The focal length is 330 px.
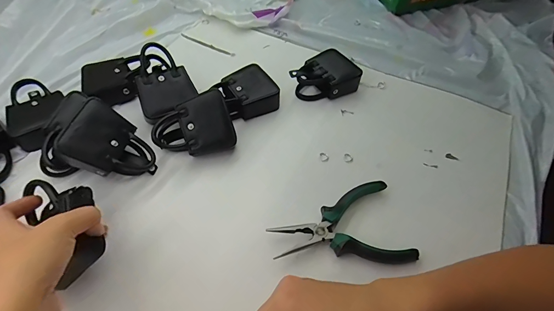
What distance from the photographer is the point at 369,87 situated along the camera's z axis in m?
0.53

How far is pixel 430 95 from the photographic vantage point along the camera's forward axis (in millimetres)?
520

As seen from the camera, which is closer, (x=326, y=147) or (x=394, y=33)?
(x=326, y=147)

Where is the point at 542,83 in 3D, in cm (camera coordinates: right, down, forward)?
(43.6, -11.8, 54.2)

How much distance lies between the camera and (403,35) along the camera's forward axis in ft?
2.06

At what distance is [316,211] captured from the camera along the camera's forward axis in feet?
1.30

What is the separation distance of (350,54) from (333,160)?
9.58 inches

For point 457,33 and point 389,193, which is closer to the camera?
point 389,193

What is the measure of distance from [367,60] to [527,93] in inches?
10.18

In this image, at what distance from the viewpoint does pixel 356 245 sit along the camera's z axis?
0.35 metres

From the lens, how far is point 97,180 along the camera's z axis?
397 millimetres

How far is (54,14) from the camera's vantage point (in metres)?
0.59

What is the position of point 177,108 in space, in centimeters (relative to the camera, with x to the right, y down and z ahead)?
(-12.2, -5.8, 40.6)

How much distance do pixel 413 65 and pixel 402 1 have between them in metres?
0.17

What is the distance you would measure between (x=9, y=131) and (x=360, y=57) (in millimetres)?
524

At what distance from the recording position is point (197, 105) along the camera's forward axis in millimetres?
410

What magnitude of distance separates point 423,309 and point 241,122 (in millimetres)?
323

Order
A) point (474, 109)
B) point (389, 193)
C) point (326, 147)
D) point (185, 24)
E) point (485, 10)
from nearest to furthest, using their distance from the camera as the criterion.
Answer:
1. point (389, 193)
2. point (326, 147)
3. point (474, 109)
4. point (185, 24)
5. point (485, 10)

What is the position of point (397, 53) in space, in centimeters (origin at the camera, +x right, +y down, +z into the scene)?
(21.2, -18.0, 58.2)

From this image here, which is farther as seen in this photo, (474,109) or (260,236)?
(474,109)

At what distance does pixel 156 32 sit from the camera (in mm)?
616

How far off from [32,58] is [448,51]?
0.73 m

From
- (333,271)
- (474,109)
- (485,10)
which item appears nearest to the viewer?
(333,271)
